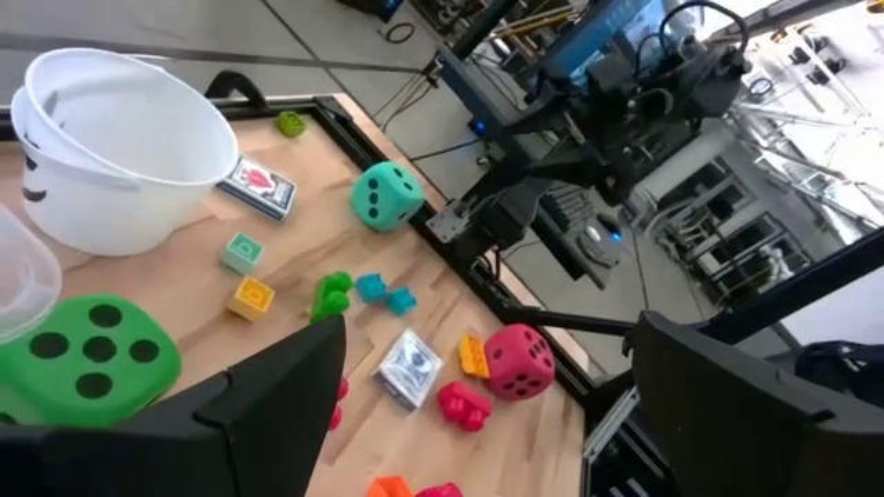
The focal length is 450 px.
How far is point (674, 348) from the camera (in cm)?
8.7
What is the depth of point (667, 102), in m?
0.461
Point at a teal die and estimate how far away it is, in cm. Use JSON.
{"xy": [387, 196], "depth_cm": 66.8}
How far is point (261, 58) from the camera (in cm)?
278.8
